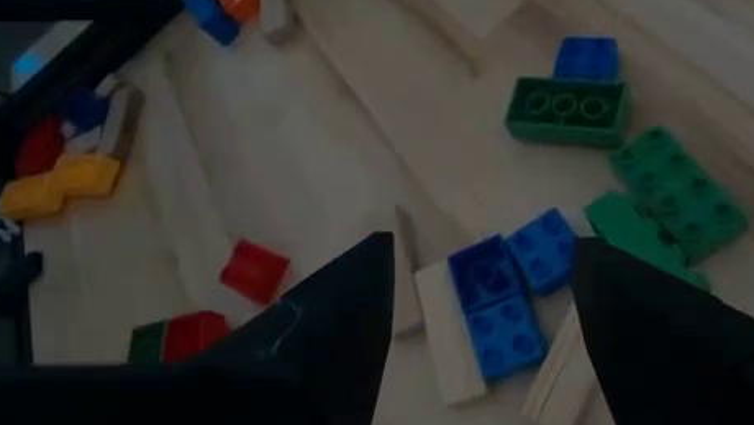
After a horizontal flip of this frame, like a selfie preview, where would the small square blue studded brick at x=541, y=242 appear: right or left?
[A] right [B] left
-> B
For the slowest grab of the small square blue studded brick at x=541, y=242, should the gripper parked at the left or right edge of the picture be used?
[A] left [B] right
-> A
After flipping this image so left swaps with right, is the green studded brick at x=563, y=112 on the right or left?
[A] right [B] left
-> B
